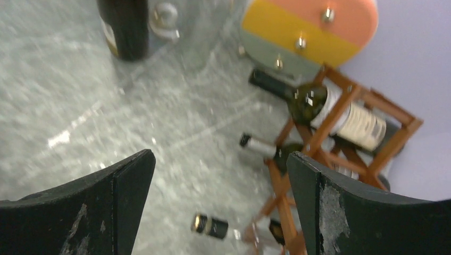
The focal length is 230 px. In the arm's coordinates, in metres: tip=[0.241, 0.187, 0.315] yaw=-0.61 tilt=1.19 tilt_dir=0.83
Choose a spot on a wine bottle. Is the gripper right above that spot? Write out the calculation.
Wine bottle: pixel (124, 13)
Spot straight below the gripper: (173, 182)
Error right in the image ≈ -0.100 m
Error up in the image ≈ 0.224 m
Image right, in the arm's axes = (cos(yaw), sin(yaw)) = (cos(-0.61), sin(-0.61)) = (0.820, -0.573)
Image up, in the arm's axes = (-sin(yaw), cos(yaw)) = (0.573, 0.820)
Move = error right × image right + error up × image up = -0.100 × (0.820, -0.573) + 0.224 × (0.573, 0.820) = (0.046, 0.241) m
New position = tip + move = (0.241, 0.187) + (0.046, 0.241) = (0.287, 0.428) m
Distance to move = √(0.046² + 0.241²) = 0.245 m
Lined up (within 0.02 m)? 0.245 ≥ 0.02, so no
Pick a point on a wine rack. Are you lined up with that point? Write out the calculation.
Wine rack: pixel (356, 92)
Spot straight below the gripper: (173, 182)
Error right in the image ≈ 0.215 m
Error up in the image ≈ 0.113 m
Image right, in the arm's axes = (cos(yaw), sin(yaw)) = (cos(-0.61), sin(-0.61)) = (0.820, -0.573)
Image up, in the arm's axes = (-sin(yaw), cos(yaw)) = (0.573, 0.820)
Move = error right × image right + error up × image up = 0.215 × (0.820, -0.573) + 0.113 × (0.573, 0.820) = (0.241, -0.031) m
New position = tip + move = (0.241, 0.187) + (0.241, -0.031) = (0.482, 0.156) m
Distance to move = √(0.241² + (-0.031)²) = 0.243 m
Lined up (within 0.02 m)? 0.243 ≥ 0.02, so no
